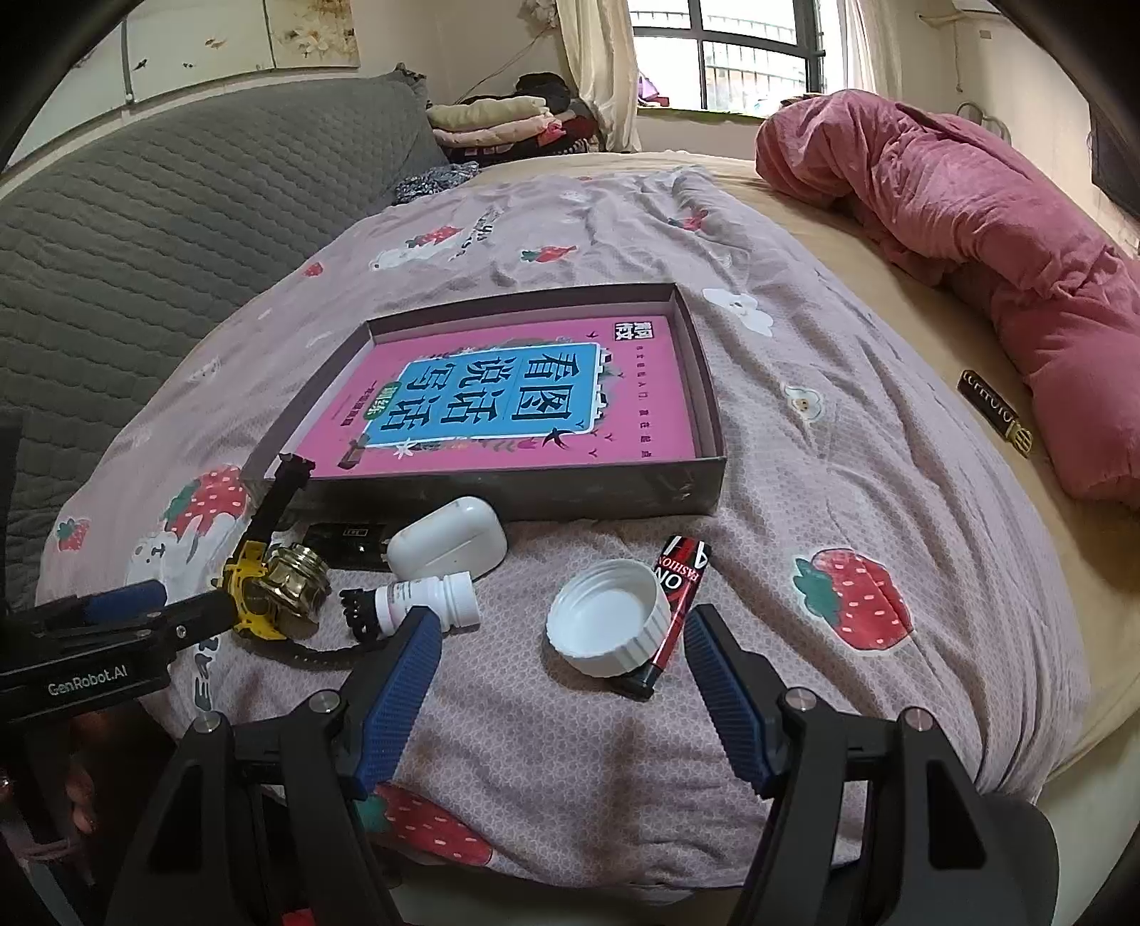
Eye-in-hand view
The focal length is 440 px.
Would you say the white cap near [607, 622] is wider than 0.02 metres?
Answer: yep
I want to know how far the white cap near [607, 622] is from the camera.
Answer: 17.6 centimetres
